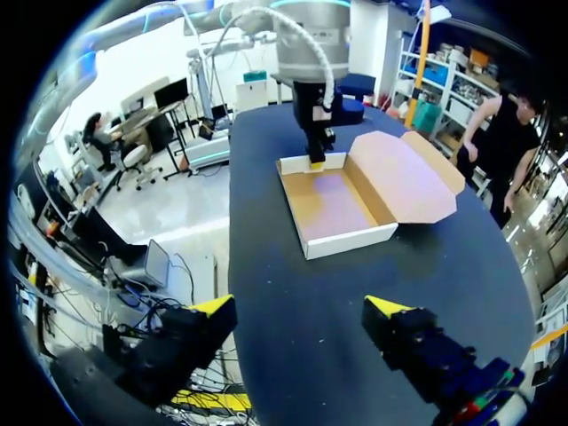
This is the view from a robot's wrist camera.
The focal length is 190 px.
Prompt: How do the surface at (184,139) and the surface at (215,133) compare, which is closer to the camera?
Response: surface at (215,133)

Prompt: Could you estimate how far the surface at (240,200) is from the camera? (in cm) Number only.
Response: 33

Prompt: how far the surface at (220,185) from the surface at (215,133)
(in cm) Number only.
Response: 53

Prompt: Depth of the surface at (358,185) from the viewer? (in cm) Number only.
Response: 34

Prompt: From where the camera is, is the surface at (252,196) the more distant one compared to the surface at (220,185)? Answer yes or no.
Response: no

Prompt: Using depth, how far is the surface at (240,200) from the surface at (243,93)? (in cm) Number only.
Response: 276

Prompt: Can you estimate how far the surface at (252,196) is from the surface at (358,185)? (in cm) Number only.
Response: 20

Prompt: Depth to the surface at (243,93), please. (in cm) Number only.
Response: 216

